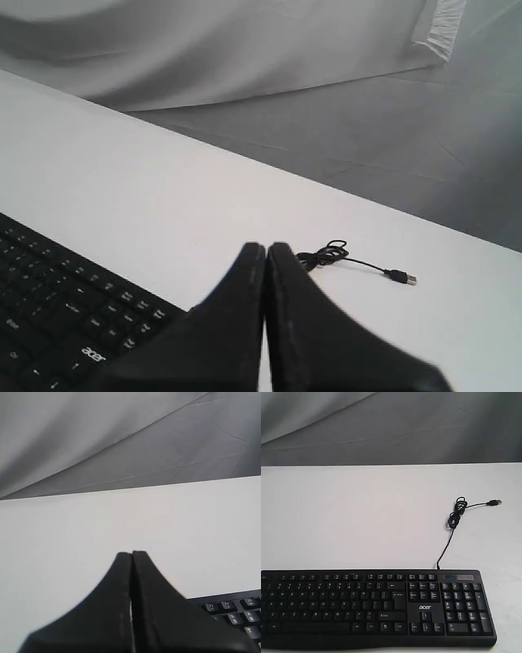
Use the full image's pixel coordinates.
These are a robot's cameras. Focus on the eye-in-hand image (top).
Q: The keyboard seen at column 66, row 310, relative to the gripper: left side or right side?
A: Left
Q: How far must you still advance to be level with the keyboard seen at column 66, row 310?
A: 19.9 centimetres
